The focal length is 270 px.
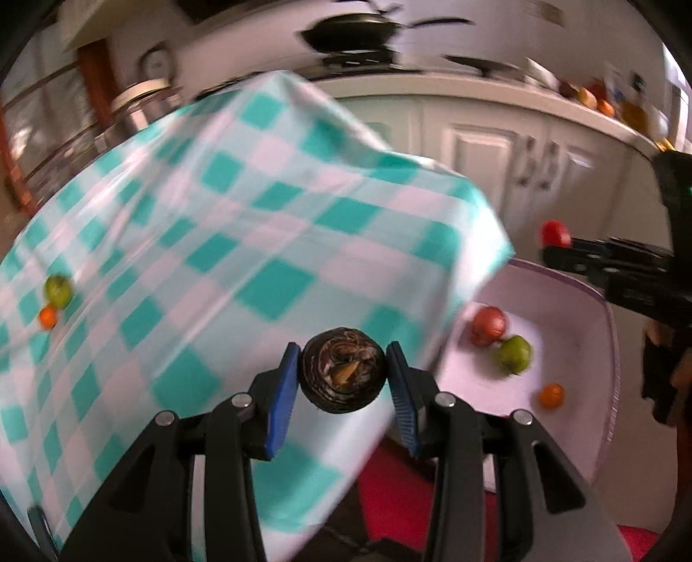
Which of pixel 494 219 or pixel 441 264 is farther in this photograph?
pixel 494 219

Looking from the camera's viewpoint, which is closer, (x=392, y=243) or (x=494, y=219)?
(x=392, y=243)

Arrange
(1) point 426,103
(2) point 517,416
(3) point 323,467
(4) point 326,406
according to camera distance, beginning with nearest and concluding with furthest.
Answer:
1. (2) point 517,416
2. (4) point 326,406
3. (3) point 323,467
4. (1) point 426,103

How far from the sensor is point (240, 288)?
0.223 metres

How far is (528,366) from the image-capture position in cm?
30.9

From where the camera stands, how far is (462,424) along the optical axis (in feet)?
0.212

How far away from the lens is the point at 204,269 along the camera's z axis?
251 mm

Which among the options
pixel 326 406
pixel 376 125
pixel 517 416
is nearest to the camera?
pixel 517 416

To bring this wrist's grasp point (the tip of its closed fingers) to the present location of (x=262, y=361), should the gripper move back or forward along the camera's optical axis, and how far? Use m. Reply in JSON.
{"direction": "forward", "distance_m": 0.042}

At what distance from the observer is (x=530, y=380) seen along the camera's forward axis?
32.5 centimetres

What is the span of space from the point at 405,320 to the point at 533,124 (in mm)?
539

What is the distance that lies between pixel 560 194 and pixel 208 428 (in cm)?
75.0

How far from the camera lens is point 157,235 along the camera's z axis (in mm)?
332

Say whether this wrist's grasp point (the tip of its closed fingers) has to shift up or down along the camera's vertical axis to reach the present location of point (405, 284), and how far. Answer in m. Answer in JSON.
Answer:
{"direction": "up", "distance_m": 0.036}

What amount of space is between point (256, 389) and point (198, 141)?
1.336 ft

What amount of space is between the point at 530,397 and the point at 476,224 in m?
0.274

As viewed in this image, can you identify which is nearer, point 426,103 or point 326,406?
point 326,406

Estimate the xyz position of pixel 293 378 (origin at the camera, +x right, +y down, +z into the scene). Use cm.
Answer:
(-2.1, 3.8, 10.3)

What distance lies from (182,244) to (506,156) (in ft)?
2.058

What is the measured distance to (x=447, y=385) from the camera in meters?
0.349

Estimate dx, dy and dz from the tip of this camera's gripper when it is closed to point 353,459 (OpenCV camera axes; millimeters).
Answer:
(5, 70, 6)

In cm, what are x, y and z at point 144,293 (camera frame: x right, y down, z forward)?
(-23.2, 0.9, 24.5)

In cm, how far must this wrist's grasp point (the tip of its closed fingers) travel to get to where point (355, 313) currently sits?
6.1

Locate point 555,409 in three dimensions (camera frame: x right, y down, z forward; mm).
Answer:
(324, 190, 282)

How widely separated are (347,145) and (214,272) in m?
0.238

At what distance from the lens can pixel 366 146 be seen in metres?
0.319

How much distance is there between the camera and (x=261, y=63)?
29.32 inches
